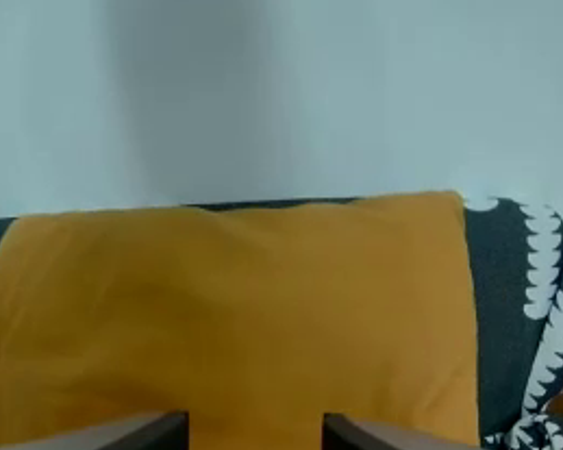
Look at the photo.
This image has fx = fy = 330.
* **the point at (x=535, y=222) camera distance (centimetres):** 30.6
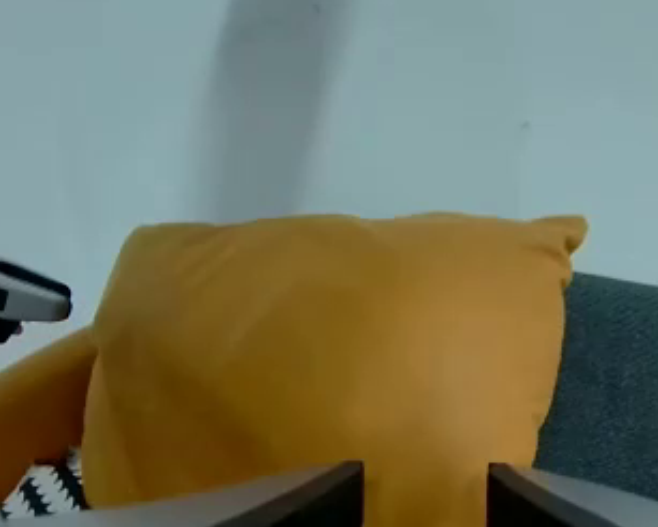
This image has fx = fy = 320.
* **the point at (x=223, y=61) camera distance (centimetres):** 45.5
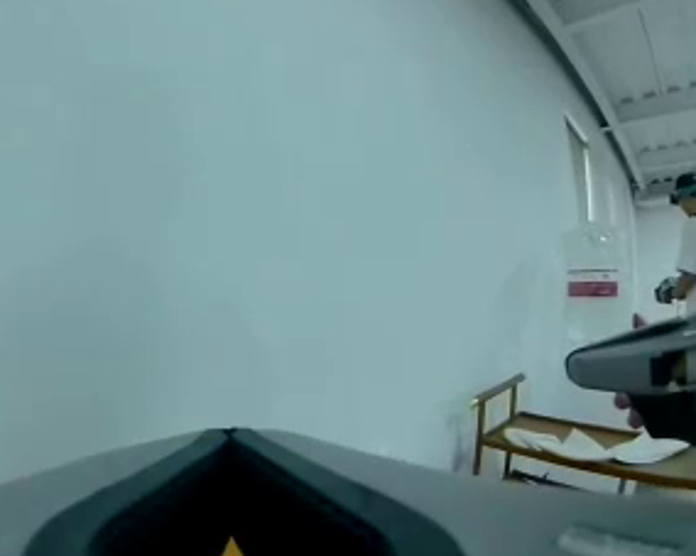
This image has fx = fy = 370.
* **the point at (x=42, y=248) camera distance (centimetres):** 39.7
